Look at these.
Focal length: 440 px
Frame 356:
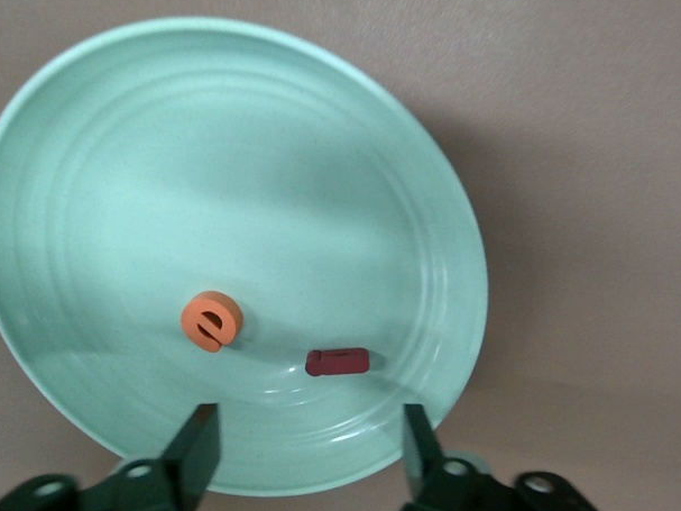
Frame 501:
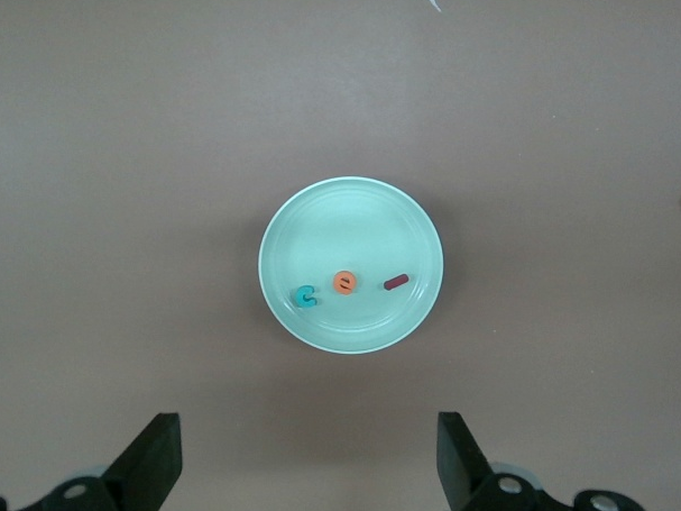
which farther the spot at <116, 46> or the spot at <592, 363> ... The spot at <592, 363>
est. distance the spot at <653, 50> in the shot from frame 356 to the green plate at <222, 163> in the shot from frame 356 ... 15.6 centimeters
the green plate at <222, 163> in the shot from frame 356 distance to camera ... 16.8 centimeters
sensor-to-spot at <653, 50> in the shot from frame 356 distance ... 14.6 centimeters
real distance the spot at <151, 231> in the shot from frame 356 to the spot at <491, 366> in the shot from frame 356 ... 16.0 centimeters
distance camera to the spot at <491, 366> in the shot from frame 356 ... 19.5 centimeters
